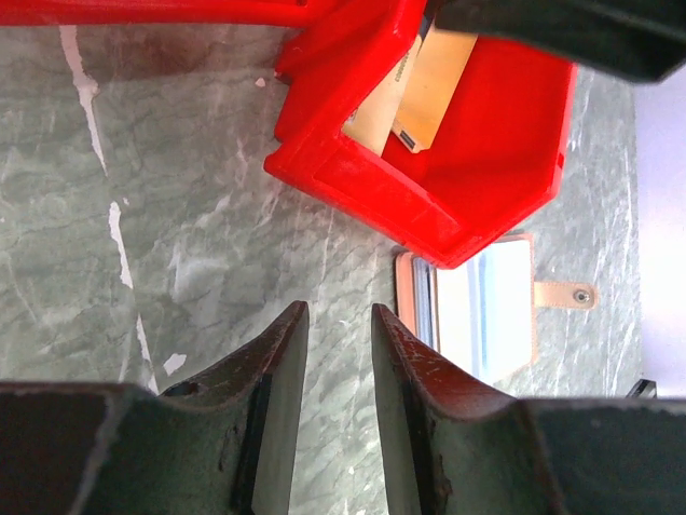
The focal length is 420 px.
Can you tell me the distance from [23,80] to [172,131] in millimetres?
46

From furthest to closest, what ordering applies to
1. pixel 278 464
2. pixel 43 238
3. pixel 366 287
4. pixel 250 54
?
pixel 366 287 → pixel 250 54 → pixel 43 238 → pixel 278 464

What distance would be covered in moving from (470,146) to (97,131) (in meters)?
0.187

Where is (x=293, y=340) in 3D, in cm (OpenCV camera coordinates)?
(-1.4, 2.4, 12.3)

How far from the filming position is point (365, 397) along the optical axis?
22.9 cm

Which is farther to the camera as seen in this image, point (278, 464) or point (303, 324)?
point (303, 324)

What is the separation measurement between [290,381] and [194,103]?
114 mm

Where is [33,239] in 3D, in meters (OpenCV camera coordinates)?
(-0.098, -0.006, 0.132)

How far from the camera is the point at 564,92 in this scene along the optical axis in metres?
0.211

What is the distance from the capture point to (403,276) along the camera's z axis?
239mm

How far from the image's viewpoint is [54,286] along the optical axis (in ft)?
0.447

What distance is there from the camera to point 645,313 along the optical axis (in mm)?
584

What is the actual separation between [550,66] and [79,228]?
234 mm

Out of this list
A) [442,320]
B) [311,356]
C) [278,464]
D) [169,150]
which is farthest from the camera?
[442,320]

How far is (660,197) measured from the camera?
21.34 inches

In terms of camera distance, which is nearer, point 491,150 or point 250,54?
point 250,54

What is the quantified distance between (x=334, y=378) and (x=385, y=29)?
0.158 m

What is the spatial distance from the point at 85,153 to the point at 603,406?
0.522 ft

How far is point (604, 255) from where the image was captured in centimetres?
46.3

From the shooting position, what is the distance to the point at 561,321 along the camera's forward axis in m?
0.392

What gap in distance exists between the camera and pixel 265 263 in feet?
0.614

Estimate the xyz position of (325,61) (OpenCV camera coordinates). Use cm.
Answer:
(-0.7, -7.4, 15.9)
